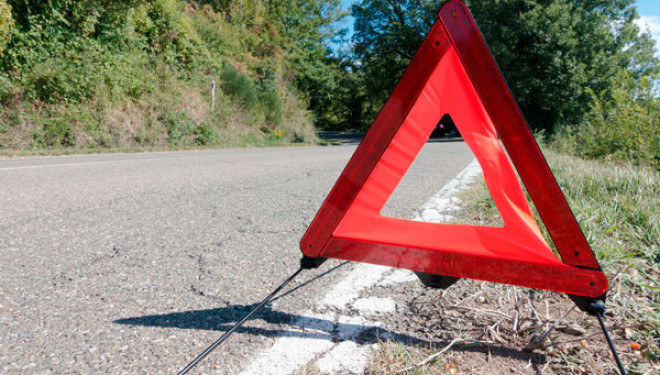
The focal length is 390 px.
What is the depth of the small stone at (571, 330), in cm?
140.7
